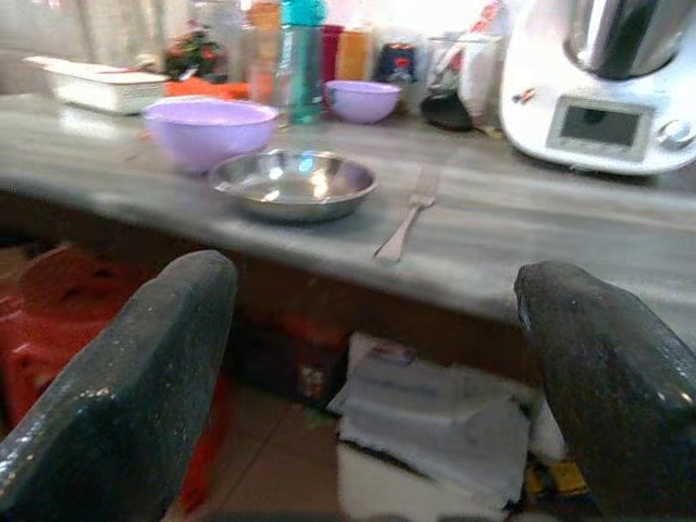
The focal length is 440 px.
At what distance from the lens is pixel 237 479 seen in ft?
2.879

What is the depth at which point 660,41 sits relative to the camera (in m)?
0.583

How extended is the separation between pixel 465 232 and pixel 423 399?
500mm

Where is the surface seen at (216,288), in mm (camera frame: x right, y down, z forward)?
(-26, 6, 86)

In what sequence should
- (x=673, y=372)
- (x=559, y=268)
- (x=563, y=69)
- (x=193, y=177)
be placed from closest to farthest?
(x=673, y=372), (x=559, y=268), (x=193, y=177), (x=563, y=69)

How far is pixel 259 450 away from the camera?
93.0 cm

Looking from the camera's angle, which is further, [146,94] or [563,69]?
[146,94]

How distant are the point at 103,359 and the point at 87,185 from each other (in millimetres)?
445

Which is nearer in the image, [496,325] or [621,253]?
[496,325]

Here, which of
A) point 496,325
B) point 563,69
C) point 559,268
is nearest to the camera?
point 559,268

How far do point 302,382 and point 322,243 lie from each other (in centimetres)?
72.6

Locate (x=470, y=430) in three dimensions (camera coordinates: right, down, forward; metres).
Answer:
(0.219, 0.312, 0.788)

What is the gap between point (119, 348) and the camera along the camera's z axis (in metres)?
0.062

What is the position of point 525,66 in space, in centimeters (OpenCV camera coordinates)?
(26.2, -27.9, 64.7)

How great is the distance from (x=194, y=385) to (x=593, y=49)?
0.721 m

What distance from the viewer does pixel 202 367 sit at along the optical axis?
78 mm

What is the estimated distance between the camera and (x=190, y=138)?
0.451 m

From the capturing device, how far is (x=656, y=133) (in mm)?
579

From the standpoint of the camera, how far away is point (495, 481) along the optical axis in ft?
2.372

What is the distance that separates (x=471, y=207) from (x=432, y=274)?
155 mm

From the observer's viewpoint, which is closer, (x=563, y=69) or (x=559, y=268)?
(x=559, y=268)

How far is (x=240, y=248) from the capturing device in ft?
1.205
